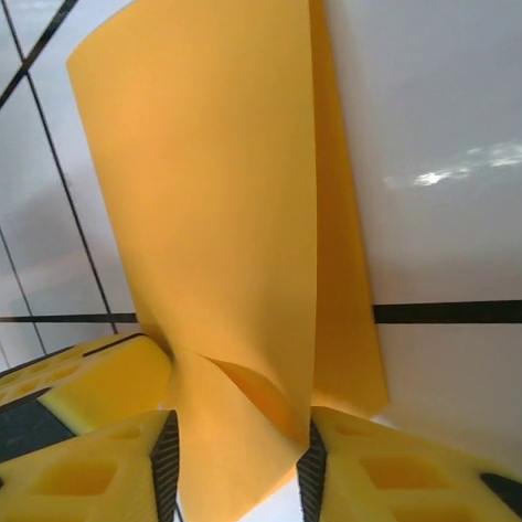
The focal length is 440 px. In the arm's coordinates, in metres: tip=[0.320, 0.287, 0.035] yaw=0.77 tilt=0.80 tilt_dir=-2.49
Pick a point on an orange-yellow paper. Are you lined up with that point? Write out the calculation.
Orange-yellow paper: pixel (208, 98)
Spot straight below the gripper: (292, 391)
Error right in the picture ≈ -0.027 m
Error up in the picture ≈ 0.067 m
Picture right, in the arm's axes = (cos(yaw), sin(yaw)) = (cos(0.77), sin(0.77)) = (0.718, 0.696)
Picture up, in the arm's axes = (-sin(yaw), cos(yaw)) = (-0.696, 0.718)
Move = error right × picture right + error up × picture up = -0.027 × (0.718, 0.696) + 0.067 × (-0.696, 0.718) = (-0.066, 0.029) m
Target = tip + move = (0.320, 0.287) + (-0.066, 0.029) = (0.254, 0.316) m
Distance to move = √((-0.066)² + 0.029²) = 0.072 m
Lined up (within 0.02 m)? 0.072 ≥ 0.02, so no
